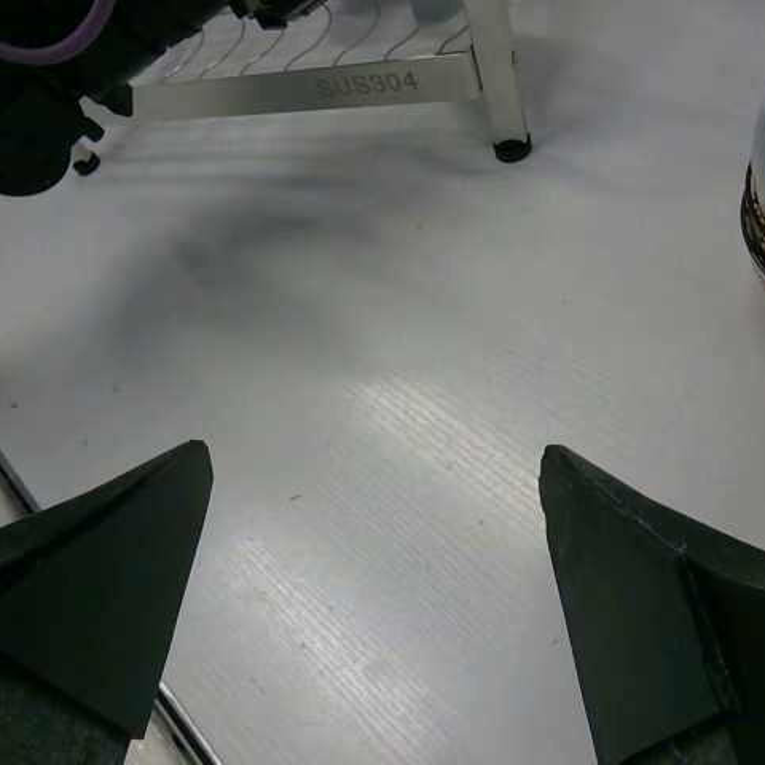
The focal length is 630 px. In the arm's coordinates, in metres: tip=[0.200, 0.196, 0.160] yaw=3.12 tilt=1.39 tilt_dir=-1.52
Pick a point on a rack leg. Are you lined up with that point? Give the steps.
Rack leg: pixel (493, 40)
Spot straight below the gripper: (504, 581)
Offset right in the picture ~ 0.030 m
Offset up in the picture ~ 0.262 m
Picture right, in the arm's axes = (cos(yaw), sin(yaw)) = (cos(3.12), sin(3.12)) = (-1.000, 0.022)
Picture up, in the arm's axes = (-sin(yaw), cos(yaw)) = (-0.022, -1.000)
Move = offset right * picture right + offset up * picture up = 0.030 * (-1.000, 0.022) + 0.262 * (-0.022, -1.000) = (-0.036, -0.261) m
Goal = tip + move = (0.200, 0.196) + (-0.036, -0.261) = (0.164, -0.065) m
Distance to move = sqrt((-0.036)**2 + (-0.261)**2) = 0.263 m
Lined up (within 0.02 m)? 0.263 >= 0.02, so no
